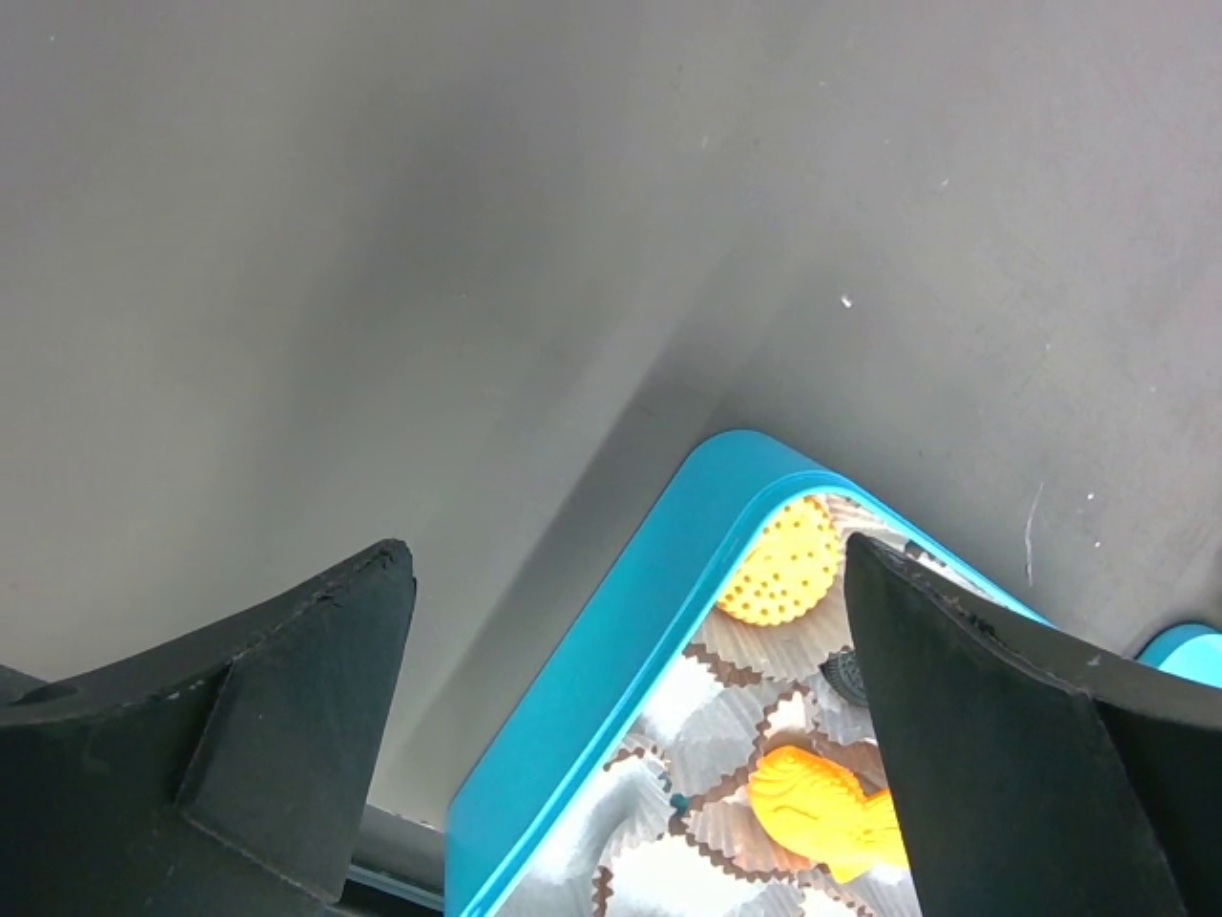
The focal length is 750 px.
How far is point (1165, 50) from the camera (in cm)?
24.2
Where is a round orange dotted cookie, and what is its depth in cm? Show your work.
Position in the image: (791, 564)
Edge pixels: (755, 624), (826, 510)
Size in the image = sqrt((826 - 755)^2 + (624 - 510)^2) = 134 px
Real size ≈ 4.4 cm
Distance = focal length * real size / size in the image = 750 * 4.4 / 134 = 24.6 cm
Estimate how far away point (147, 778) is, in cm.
6.8
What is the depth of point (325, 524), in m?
0.22
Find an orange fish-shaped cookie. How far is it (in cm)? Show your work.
Position in the image: (812, 807)
Edge pixels: (807, 857), (856, 777)
Size in the image = sqrt((856 - 807)^2 + (857 - 777)^2) = 94 px
Real size ≈ 3.2 cm
Distance = focal length * real size / size in the image = 750 * 3.2 / 94 = 25.5 cm
